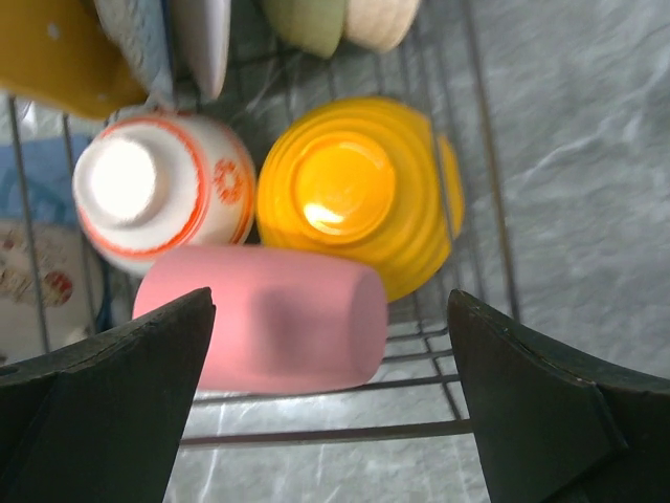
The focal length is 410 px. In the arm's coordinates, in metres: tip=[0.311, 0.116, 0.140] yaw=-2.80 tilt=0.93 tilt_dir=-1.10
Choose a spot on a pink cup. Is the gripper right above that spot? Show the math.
Pink cup: pixel (300, 320)
Spot straight below the gripper: (333, 298)
Gap right in the picture ≈ -0.014 m
Gap up in the picture ≈ -0.009 m
Picture right, in the arm's axes = (cos(yaw), sin(yaw)) = (cos(-2.80), sin(-2.80)) = (-0.942, -0.335)
Picture up, in the arm's axes = (-sin(yaw), cos(yaw)) = (0.335, -0.942)
Move = gap right × picture right + gap up × picture up = -0.014 × (-0.942, -0.335) + (-0.009) × (0.335, -0.942) = (0.010, 0.013) m
Target = tip + move = (0.311, 0.116) + (0.010, 0.013) = (0.321, 0.129) m
Distance to move = √(0.010² + 0.013²) = 0.016 m
Lined up (within 0.02 m)? 0.016 < 0.02, so yes
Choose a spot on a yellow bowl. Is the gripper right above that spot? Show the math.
Yellow bowl: pixel (350, 180)
Spot straight below the gripper: (333, 298)
Gap right in the picture ≈ -0.001 m
Gap up in the picture ≈ 0.054 m
Picture right, in the arm's axes = (cos(yaw), sin(yaw)) = (cos(-2.80), sin(-2.80)) = (-0.942, -0.335)
Picture up, in the arm's axes = (-sin(yaw), cos(yaw)) = (0.335, -0.942)
Move = gap right × picture right + gap up × picture up = -0.001 × (-0.942, -0.335) + 0.054 × (0.335, -0.942) = (0.019, -0.051) m
Target = tip + move = (0.311, 0.116) + (0.019, -0.051) = (0.330, 0.065) m
Distance to move = √(0.019² + (-0.051)²) = 0.054 m
Lined up (within 0.02 m)? 0.054 ≥ 0.02, so no
